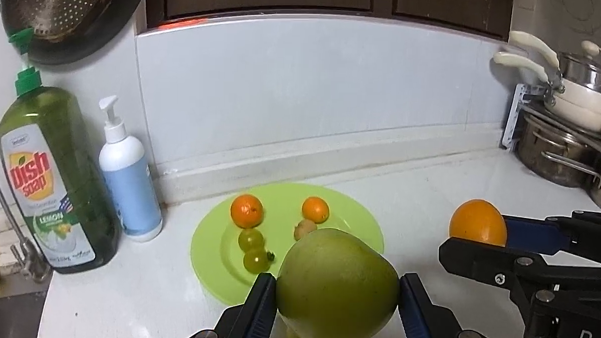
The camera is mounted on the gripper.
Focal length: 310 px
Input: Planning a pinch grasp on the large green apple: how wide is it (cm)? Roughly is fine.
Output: Around 4 cm, I'd say.
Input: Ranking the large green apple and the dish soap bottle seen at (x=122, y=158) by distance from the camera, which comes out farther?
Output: The more distant is the dish soap bottle.
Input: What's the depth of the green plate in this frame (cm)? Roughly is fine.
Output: Estimated at 32 cm.
